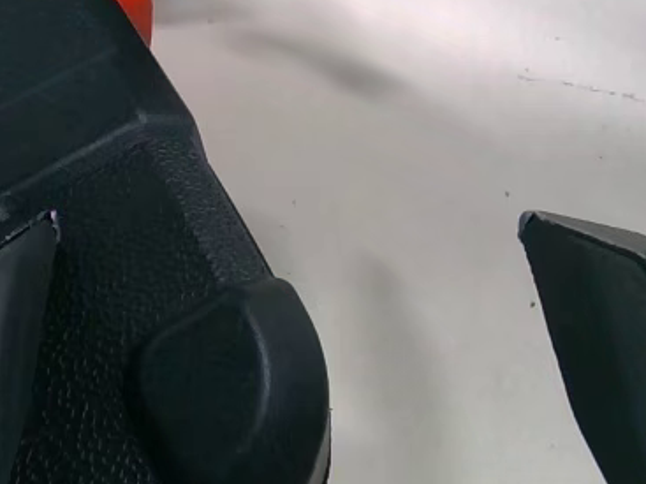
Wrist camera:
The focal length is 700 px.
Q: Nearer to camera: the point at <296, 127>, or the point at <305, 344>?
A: The point at <305, 344>.
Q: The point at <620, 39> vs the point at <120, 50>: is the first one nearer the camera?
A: No.
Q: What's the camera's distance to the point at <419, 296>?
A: About 155 mm.
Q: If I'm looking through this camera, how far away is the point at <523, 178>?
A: About 172 mm.
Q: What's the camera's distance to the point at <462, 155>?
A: About 173 mm.
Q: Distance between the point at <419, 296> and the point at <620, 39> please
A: About 97 mm.
